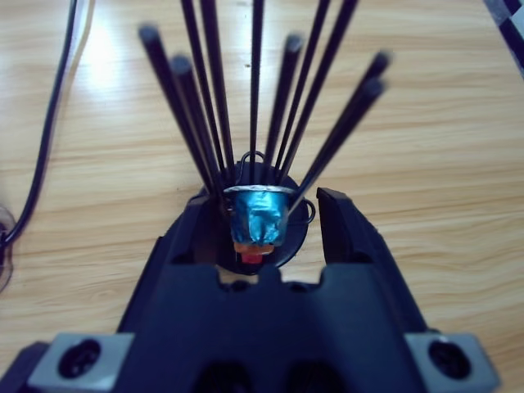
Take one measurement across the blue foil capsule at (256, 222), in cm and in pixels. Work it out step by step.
Real span ≈ 2.7 cm
Edge pixels: (256, 245), (258, 185)
Span in pixels = √((258 − 256)² + (245 − 185)²) = 60 px
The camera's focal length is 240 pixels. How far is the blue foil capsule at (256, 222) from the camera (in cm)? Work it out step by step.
Depth = focal length × real span / span in pixels = 240 × 2.7 / 60 = 10.8 cm
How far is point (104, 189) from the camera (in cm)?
23.3
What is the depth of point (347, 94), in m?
0.284
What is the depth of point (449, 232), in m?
0.252
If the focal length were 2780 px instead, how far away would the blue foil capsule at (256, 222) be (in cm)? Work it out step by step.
Depth = focal length × real span / span in pixels = 2780 × 2.7 / 60 = 125.1 cm
